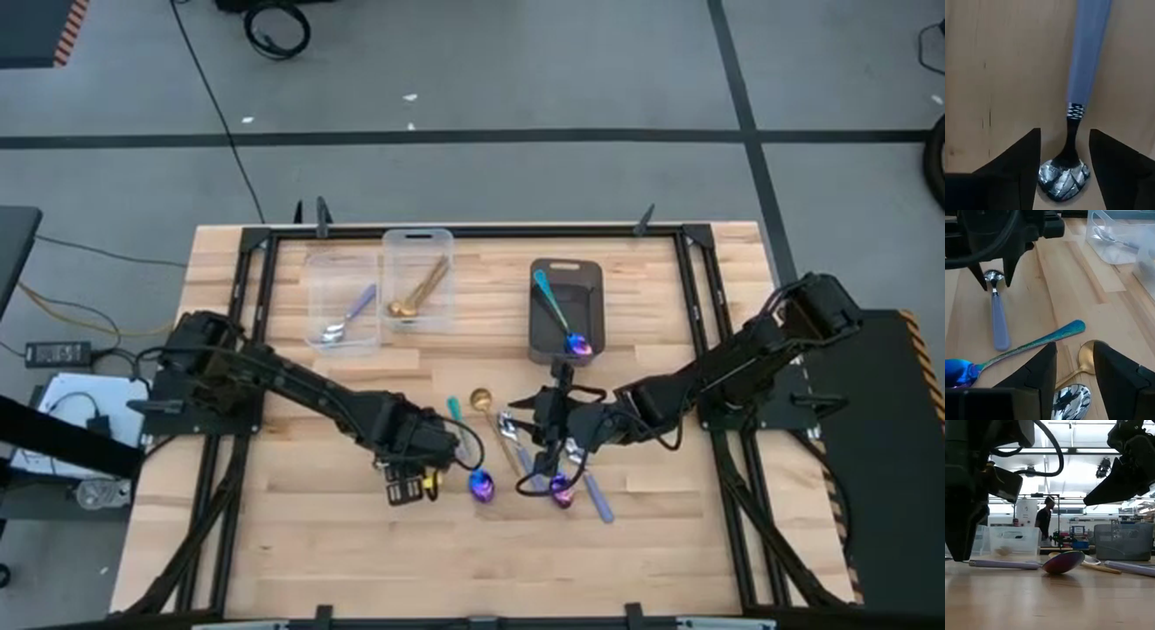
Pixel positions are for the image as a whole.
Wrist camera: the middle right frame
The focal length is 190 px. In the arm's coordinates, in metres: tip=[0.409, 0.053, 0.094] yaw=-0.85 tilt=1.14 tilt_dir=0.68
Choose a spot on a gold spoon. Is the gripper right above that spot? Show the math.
Gold spoon: pixel (1081, 363)
Going straight down, the gripper lands at: (1062, 407)
Error right in the image ≈ 0.024 m
Error up in the image ≈ 0.053 m
Image right, in the arm's axes = (cos(yaw), sin(yaw)) = (cos(-0.85), sin(-0.85)) = (0.660, -0.751)
Image up, in the arm's axes = (-sin(yaw), cos(yaw)) = (0.751, 0.660)
Move = error right * image right + error up * image up = 0.024 * (0.660, -0.751) + 0.053 * (0.751, 0.660) = (0.056, 0.017) m
New position = tip + move = (0.409, 0.053) + (0.056, 0.017) = (0.465, 0.070) m
Distance to move = sqrt(0.056^2 + 0.017^2) = 0.059 m
Lined up (within 0.02 m)? 0.059 >= 0.02, so no
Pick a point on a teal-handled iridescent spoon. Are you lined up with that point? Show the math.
Teal-handled iridescent spoon: pixel (985, 364)
Going straight down, the gripper lands at: (1062, 407)
Error right in the image ≈ -0.082 m
Error up in the image ≈ 0.043 m
Image right, in the arm's axes = (cos(yaw), sin(yaw)) = (cos(-0.85), sin(-0.85)) = (0.660, -0.751)
Image up, in the arm's axes = (-sin(yaw), cos(yaw)) = (0.751, 0.660)
Move = error right * image right + error up * image up = -0.082 * (0.660, -0.751) + 0.043 * (0.751, 0.660) = (-0.022, 0.090) m
New position = tip + move = (0.409, 0.053) + (-0.022, 0.090) = (0.387, 0.143) m
Distance to move = sqrt((-0.022)^2 + 0.090^2) = 0.093 m
Lined up (within 0.02 m)? 0.093 >= 0.02, so no
